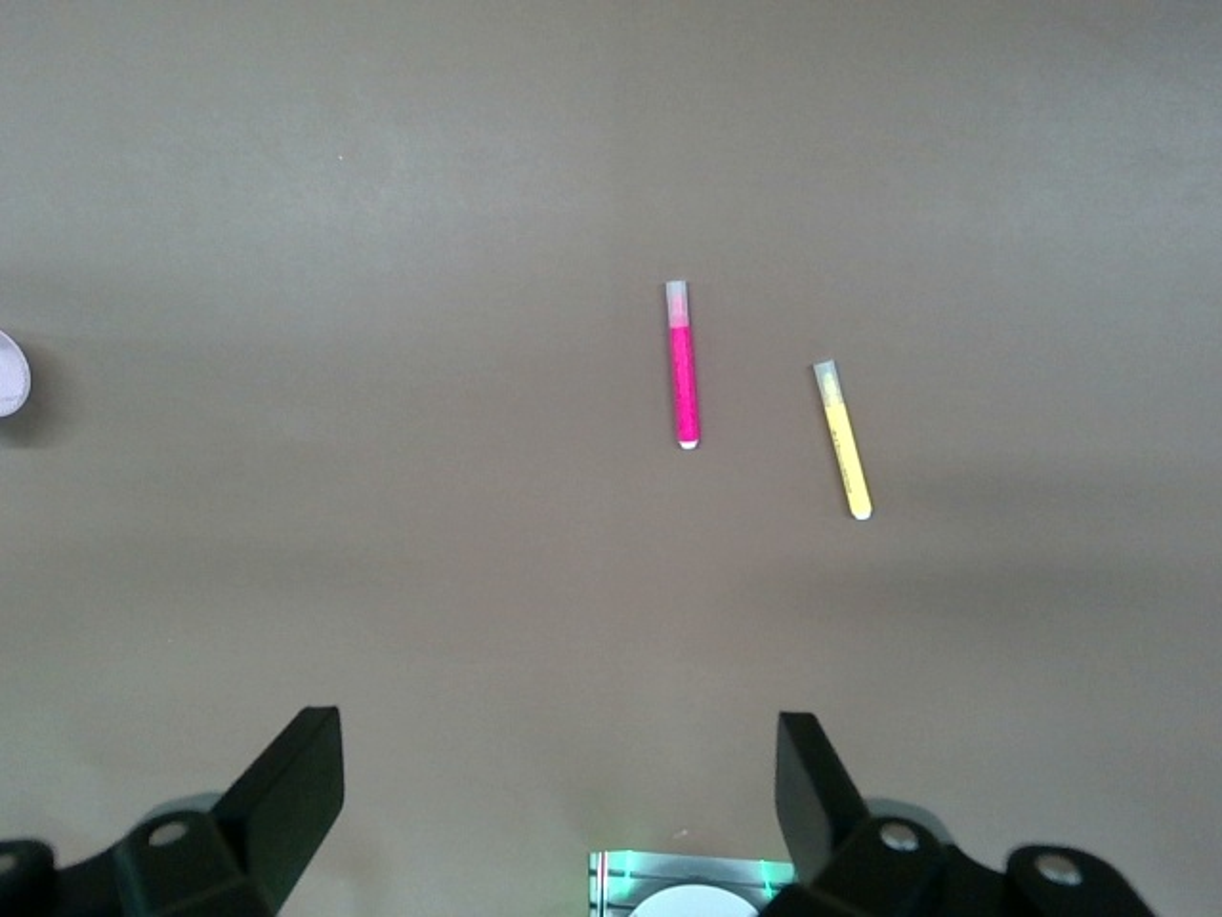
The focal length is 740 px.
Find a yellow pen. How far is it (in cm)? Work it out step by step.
Pixel: (825, 371)
Opposite edges: (823, 362), (863, 519)
Span in the image = sqrt((863 - 823)^2 + (519 - 362)^2) = 162 px
Real span ≈ 13.2 cm
Distance from the camera = focal length * real span / span in the image = 740 * 13.2 / 162 = 60.3 cm
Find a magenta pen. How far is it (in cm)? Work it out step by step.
Pixel: (676, 287)
Opposite edges: (675, 281), (689, 448)
Span in the image = sqrt((689 - 675)^2 + (448 - 281)^2) = 168 px
Real span ≈ 13.3 cm
Distance from the camera = focal length * real span / span in the image = 740 * 13.3 / 168 = 58.6 cm
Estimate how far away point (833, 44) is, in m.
0.530
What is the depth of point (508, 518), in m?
0.633
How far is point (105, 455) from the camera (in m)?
0.656
